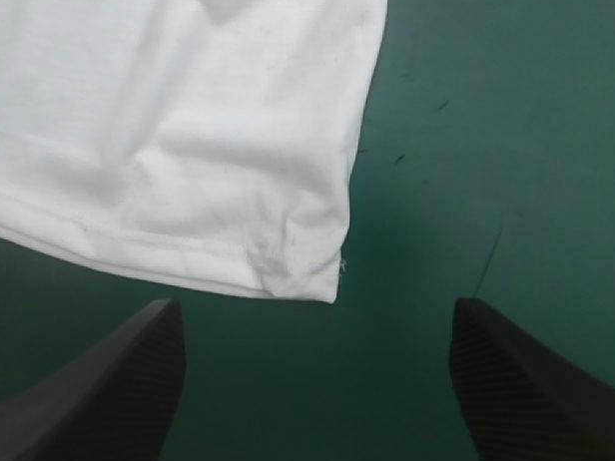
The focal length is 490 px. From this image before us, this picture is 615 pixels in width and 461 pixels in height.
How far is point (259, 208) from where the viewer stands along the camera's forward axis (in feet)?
0.821

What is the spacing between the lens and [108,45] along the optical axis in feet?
0.800

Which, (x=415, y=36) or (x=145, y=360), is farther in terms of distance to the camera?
(x=415, y=36)

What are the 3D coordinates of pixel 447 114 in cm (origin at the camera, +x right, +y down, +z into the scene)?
(6.9, -5.7, 24.0)

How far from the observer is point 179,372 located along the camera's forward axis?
120mm

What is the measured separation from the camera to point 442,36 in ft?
0.772

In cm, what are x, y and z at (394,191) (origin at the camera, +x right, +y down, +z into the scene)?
(4.4, -2.0, 24.7)

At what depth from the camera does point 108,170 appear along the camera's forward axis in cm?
25.3

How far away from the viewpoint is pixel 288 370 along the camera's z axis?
26.4 cm

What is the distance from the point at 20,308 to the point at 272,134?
0.165 meters

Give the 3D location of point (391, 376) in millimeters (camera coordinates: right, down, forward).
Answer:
(43, 75, 260)

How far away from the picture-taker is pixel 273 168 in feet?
0.808

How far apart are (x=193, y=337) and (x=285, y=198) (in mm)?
90

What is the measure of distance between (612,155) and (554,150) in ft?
0.088

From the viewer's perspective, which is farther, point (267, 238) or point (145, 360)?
point (267, 238)

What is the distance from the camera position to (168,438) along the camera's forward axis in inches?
10.78

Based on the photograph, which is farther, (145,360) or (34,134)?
(34,134)

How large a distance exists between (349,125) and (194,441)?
187 mm

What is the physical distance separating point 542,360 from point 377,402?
0.607ft

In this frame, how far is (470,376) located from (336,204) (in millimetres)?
145

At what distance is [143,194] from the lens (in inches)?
9.97
